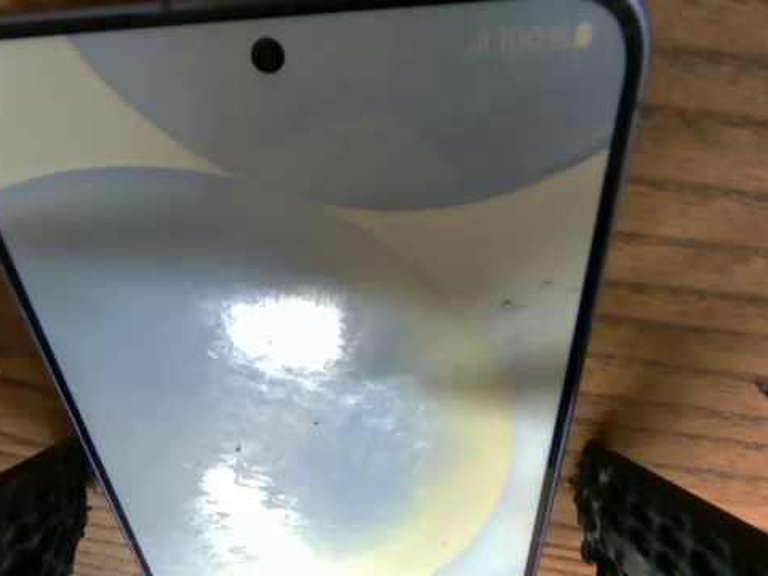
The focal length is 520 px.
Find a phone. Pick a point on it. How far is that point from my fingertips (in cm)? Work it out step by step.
Where the fingertips would meet: at (332, 473), depth ≈ 9.5 cm
Phone: at (295, 184), depth ≈ 6.7 cm
Ahead = object depth − fingertip depth = 6.7 − 9.5 = -2.8 cm
Right of the fingertips ≈ -0.4 cm
Down from the fingertips ≈ -4.7 cm
Distance = √(ahead² + right² + down²) = √((-2.8)² + (-0.4)² + (-4.7)²) = 5.5 cm
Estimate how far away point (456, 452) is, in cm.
9.0
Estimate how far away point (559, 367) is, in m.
0.08
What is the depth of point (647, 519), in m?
0.08
